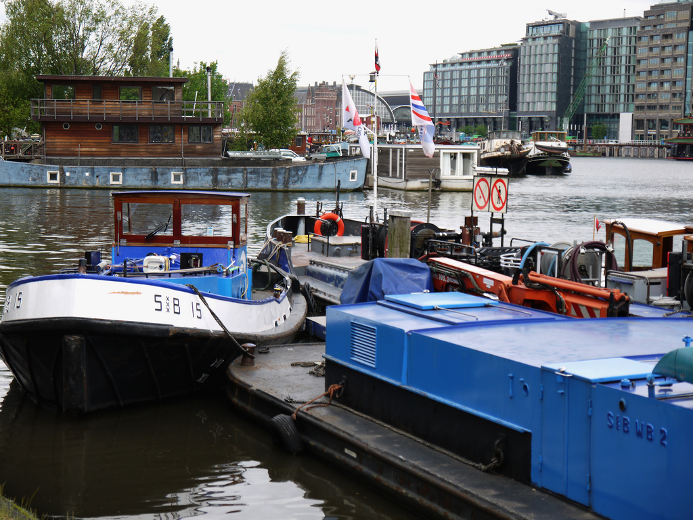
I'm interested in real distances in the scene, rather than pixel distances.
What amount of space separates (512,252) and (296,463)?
6.26 m

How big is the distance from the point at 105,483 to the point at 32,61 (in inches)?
2291

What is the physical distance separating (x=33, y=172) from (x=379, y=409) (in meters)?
45.2

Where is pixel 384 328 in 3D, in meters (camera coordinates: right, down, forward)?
(0.40, 0.72, 7.84)

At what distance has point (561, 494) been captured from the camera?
5953 millimetres

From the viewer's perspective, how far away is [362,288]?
11.8m

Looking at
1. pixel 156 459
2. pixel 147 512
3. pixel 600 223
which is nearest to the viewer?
pixel 147 512

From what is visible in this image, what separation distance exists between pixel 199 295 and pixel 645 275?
22.8 feet

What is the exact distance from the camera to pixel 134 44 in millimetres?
60594

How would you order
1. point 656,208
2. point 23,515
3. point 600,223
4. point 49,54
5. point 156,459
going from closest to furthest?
point 23,515, point 156,459, point 600,223, point 656,208, point 49,54

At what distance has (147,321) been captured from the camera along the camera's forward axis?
31.9ft

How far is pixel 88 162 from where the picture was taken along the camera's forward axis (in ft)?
155

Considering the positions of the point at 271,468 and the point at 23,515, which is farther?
the point at 271,468

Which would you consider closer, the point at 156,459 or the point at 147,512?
the point at 147,512

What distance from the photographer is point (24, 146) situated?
2226 inches

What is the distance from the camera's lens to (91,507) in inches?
301

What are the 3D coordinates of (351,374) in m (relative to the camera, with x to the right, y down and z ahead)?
(0.06, 1.32, 8.57)

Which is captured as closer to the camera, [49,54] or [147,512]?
[147,512]

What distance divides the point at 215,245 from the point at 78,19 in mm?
53632

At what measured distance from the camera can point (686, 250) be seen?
11508mm

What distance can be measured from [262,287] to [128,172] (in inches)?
1344

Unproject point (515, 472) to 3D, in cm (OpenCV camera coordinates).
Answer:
(146, 184, 640)

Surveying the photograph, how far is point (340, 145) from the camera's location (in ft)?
235
